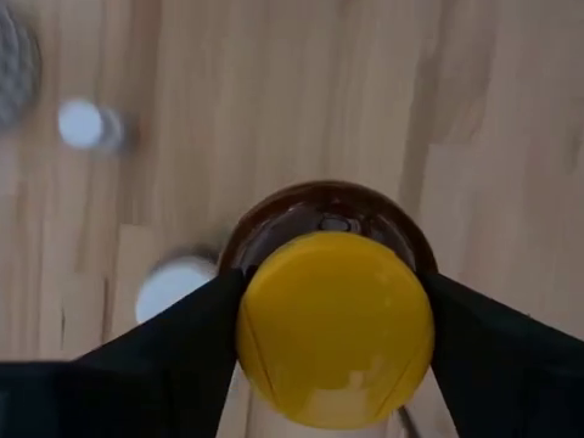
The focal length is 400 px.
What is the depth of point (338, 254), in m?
0.088
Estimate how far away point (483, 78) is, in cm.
35.4
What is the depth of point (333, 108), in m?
0.327
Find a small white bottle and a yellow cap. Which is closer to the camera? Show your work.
Small white bottle: pixel (93, 128), depth ~ 28.9 cm
Yellow cap: pixel (336, 330), depth ~ 8.8 cm
Comparison: 8.8 < 28.9
Closer to the camera: yellow cap
